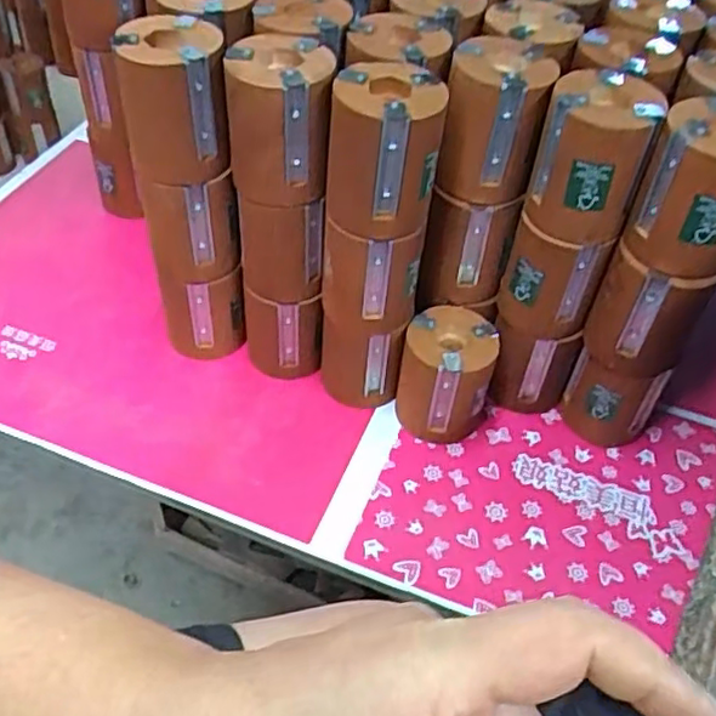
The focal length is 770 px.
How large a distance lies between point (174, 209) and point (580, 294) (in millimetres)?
344

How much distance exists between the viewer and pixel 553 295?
63.4cm

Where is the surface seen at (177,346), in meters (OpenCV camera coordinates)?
(-0.175, -0.011, 0.743)

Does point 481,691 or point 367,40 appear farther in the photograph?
point 367,40

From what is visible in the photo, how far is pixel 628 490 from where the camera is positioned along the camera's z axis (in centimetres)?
68.4

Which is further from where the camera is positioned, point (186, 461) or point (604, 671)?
point (186, 461)

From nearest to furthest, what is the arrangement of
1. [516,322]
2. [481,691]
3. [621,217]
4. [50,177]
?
[481,691] < [621,217] < [516,322] < [50,177]

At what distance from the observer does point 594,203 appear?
0.568 metres

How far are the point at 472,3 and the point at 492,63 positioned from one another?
108 mm

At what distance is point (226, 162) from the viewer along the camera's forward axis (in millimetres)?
614

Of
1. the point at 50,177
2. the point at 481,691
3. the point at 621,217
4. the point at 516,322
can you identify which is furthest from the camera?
the point at 50,177

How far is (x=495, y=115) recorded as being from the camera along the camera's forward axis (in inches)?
22.56

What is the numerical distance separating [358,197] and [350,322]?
0.430 feet

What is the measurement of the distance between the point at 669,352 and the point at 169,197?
0.431m

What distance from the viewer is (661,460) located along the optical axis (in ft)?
2.322

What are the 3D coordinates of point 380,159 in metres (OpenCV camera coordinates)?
(0.016, -0.140, 0.539)

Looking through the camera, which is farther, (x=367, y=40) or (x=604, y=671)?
(x=367, y=40)

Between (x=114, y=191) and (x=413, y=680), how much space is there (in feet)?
2.655

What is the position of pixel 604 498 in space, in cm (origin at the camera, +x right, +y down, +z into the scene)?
(21.8, 12.4, 67.8)

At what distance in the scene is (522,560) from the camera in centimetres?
63.0

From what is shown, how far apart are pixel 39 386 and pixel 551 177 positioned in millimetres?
492

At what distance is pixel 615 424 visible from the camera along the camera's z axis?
694 millimetres

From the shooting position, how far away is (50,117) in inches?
58.47
